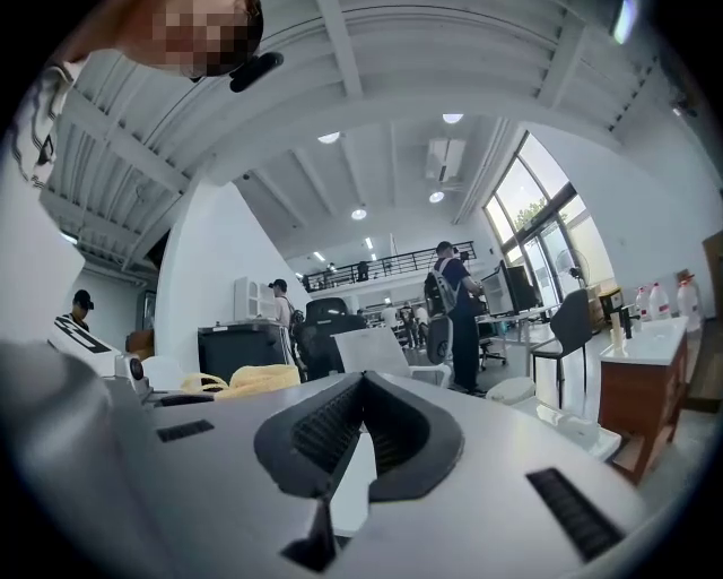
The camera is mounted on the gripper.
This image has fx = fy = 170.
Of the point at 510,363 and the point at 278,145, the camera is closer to the point at 278,145.
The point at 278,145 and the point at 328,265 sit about 6.27 m from each other.
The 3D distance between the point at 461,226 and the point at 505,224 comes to 2.02 m.
